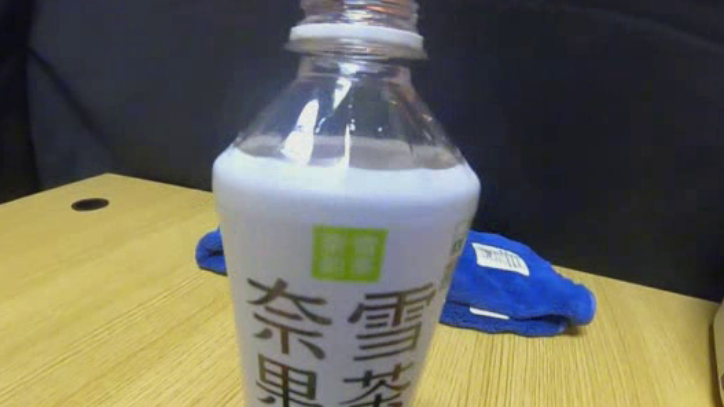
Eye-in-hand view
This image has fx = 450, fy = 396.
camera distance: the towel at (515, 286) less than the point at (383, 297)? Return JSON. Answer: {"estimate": false}
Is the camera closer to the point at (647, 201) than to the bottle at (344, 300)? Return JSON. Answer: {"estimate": false}
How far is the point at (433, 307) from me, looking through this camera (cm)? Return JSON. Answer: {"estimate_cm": 9.2}
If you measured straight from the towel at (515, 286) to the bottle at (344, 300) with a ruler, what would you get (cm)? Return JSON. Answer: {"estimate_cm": 29.2}
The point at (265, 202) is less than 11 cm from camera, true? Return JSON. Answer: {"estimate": true}
